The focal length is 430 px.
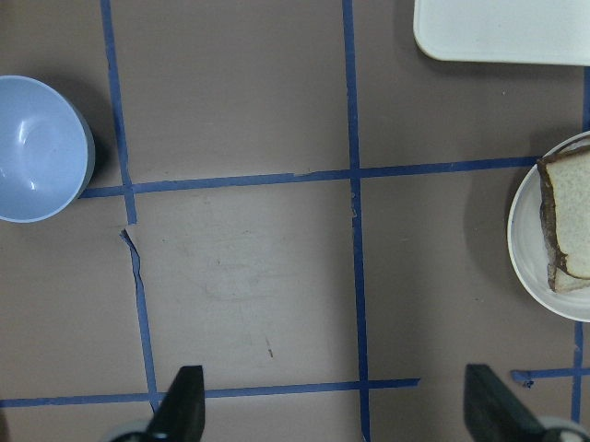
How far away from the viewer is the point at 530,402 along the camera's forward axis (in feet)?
1.600

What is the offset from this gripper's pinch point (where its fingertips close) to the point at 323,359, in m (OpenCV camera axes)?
(0.017, 0.097, 0.323)

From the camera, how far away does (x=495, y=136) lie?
0.445 metres

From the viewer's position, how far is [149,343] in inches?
19.01

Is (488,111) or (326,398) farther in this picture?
(326,398)

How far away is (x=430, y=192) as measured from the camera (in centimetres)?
45.4

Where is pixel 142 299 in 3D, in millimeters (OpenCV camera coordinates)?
(-172, 86, 475)

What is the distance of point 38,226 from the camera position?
464 millimetres

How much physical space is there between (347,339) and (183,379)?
0.366 meters

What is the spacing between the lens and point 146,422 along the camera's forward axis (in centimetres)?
49.7

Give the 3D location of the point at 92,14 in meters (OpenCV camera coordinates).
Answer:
(-0.207, -0.212, 0.432)

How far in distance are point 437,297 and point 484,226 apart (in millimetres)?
93

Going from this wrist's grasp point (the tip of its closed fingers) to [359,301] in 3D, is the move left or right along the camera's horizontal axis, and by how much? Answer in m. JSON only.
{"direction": "right", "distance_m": 0.057}

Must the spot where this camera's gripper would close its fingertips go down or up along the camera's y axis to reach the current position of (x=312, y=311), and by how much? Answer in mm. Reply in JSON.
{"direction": "down", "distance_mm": 42}

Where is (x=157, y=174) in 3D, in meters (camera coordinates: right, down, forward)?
(-0.149, -0.051, 0.455)

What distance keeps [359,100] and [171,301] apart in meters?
0.297

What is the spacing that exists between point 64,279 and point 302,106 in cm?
32.3

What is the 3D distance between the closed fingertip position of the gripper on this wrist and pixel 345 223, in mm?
308

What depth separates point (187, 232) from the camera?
464 millimetres

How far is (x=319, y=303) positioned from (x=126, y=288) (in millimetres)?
214

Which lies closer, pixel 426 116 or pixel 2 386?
pixel 426 116

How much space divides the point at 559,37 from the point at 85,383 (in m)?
0.631

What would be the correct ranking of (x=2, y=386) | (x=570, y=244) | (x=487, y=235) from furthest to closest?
(x=2, y=386)
(x=487, y=235)
(x=570, y=244)

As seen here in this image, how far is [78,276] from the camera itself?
0.472 metres

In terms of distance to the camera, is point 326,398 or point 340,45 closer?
point 340,45

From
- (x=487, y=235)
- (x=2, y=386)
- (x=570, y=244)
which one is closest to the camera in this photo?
(x=570, y=244)

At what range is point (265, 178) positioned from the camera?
0.454 metres
